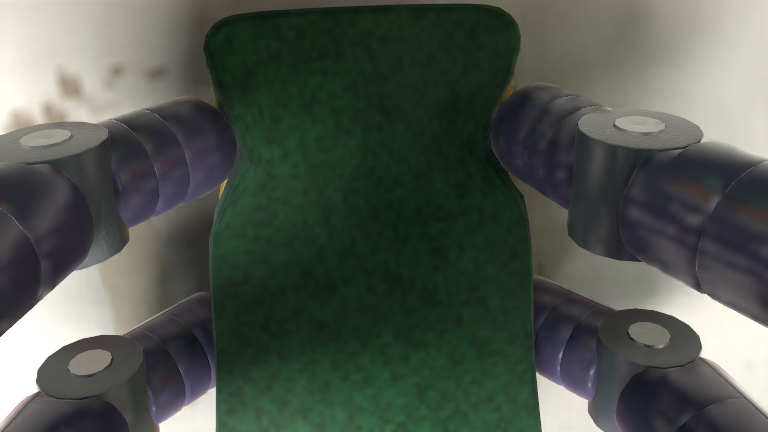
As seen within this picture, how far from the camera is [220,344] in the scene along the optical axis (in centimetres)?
14.1

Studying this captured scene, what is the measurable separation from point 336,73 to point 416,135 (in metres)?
0.019

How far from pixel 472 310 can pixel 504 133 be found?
0.034m

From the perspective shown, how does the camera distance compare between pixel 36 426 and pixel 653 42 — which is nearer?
pixel 36 426

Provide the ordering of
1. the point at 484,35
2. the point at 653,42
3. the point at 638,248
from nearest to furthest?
the point at 638,248, the point at 484,35, the point at 653,42

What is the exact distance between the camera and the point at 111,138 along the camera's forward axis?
12.2 cm

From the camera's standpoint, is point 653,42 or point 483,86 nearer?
point 483,86

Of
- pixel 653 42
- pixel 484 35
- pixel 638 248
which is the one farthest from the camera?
pixel 653 42

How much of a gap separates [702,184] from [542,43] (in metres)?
0.079

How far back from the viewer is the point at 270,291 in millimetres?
140

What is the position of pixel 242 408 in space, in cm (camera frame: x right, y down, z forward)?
(-2.7, 3.7, 14.1)

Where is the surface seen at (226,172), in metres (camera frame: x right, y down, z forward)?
(-0.030, -0.008, 0.139)

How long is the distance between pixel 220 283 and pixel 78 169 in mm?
37

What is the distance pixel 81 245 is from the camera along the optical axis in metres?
0.111

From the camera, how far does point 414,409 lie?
0.467 ft

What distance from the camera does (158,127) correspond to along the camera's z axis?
0.127 metres

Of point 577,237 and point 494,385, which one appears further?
point 494,385

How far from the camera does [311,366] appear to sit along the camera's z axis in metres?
0.141

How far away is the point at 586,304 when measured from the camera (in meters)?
0.152

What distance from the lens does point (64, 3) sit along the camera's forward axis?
166mm

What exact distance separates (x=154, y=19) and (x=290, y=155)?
0.182 feet

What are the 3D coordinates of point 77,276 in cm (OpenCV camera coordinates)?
(-7.1, 1.4, 17.0)
